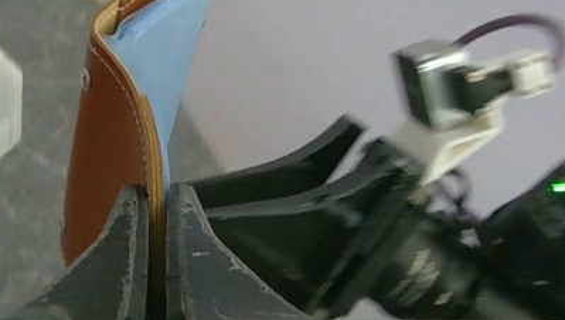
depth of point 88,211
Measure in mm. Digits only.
169
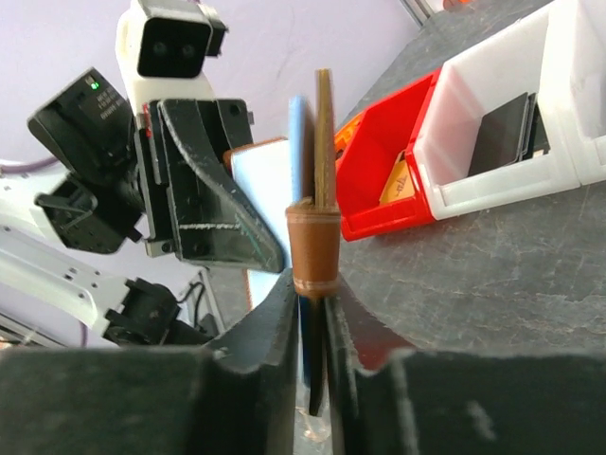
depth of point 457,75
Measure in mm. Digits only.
426
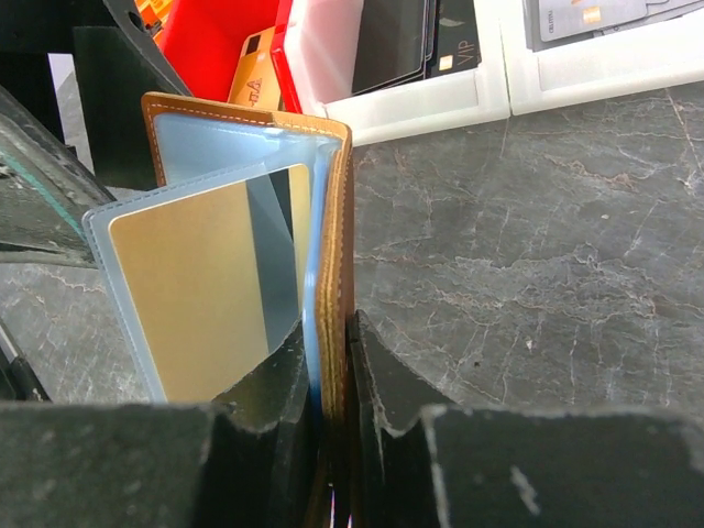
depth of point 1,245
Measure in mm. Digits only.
119
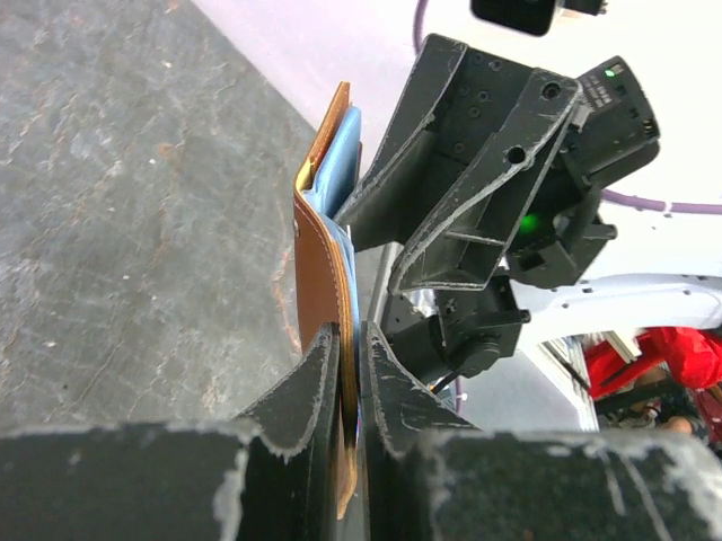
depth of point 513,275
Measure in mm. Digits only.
350
